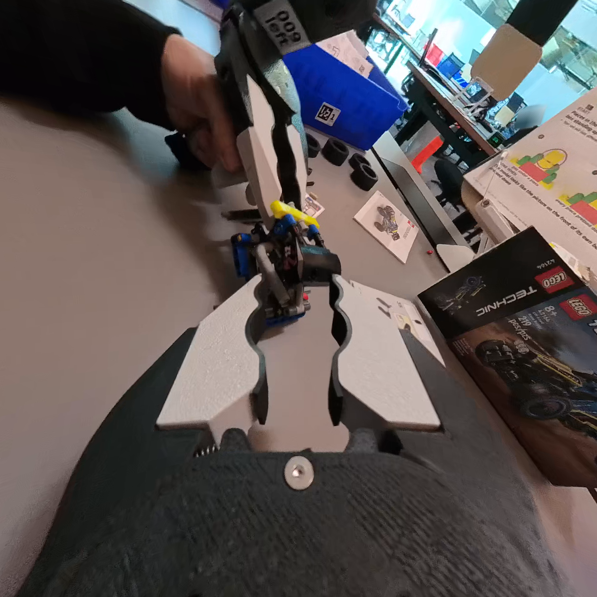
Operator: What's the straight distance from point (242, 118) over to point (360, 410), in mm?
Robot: The distance is about 181 millimeters.
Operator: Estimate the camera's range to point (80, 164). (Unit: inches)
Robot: It's 7.8 inches away.
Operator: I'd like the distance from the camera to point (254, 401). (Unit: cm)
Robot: Depth: 7.1 centimeters.
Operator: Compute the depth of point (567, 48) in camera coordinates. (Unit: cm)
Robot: Roughly 408.8 centimeters.
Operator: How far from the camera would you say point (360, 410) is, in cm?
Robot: Its depth is about 6.7 centimeters.
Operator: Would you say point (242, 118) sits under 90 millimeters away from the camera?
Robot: No.
